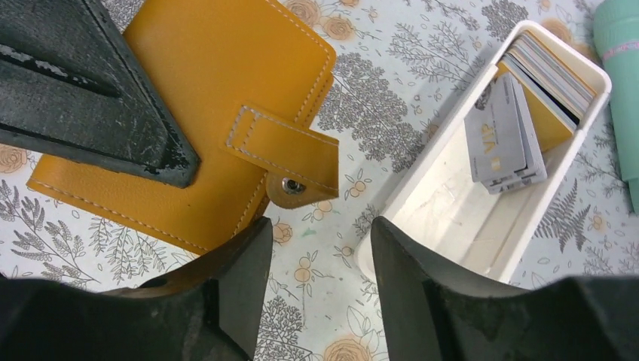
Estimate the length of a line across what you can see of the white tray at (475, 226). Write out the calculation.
Actual size ≈ 9.9 cm
Edge pixels: (449, 113), (557, 189)
Size in the image = √((557 − 449)² + (189 − 113)²) = 132 px
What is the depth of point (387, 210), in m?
0.223
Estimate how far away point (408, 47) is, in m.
0.334
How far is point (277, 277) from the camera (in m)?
0.263
